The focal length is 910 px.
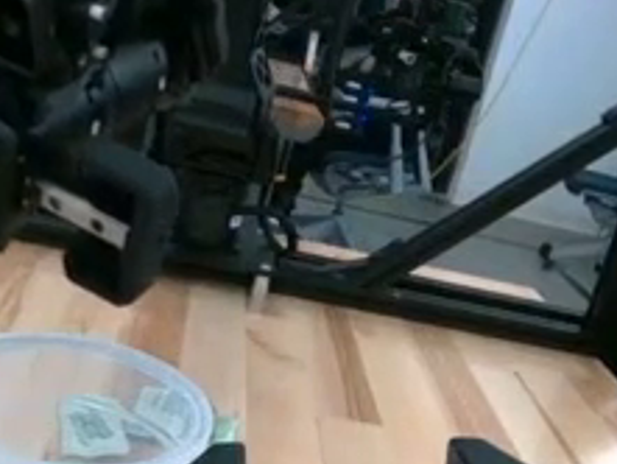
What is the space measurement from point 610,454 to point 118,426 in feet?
1.211

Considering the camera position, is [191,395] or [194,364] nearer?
[191,395]

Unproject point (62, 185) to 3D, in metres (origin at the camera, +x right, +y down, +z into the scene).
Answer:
(-0.097, -0.018, 0.355)

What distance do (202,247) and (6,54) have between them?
39.1 centimetres

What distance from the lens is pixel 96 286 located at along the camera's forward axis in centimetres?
36.2

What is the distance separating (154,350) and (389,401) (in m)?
0.156

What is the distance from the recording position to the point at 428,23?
323.6 cm

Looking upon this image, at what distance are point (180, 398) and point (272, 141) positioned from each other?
1.273 feet

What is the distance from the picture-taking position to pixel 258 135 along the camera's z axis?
0.700 m

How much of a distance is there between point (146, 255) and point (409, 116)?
287.0 cm

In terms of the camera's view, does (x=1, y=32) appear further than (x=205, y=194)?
No

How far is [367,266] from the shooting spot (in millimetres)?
761

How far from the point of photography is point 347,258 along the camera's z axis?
78.8cm

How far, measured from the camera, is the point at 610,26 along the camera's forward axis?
329.4 cm

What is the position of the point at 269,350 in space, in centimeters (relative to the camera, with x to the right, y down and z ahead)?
(-2.8, 8.2, 62.0)

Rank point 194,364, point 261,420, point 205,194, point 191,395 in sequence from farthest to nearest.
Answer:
point 205,194 → point 194,364 → point 261,420 → point 191,395

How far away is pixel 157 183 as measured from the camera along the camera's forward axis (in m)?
0.344

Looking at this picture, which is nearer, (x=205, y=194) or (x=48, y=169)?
(x=48, y=169)

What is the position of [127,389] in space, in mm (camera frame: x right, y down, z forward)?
(-72, 63, 353)

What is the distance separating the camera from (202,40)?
0.464m

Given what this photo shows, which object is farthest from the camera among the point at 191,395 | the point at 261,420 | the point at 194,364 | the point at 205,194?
the point at 205,194

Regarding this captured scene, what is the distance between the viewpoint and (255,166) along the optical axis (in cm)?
71.3

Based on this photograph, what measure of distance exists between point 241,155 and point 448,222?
0.587 ft
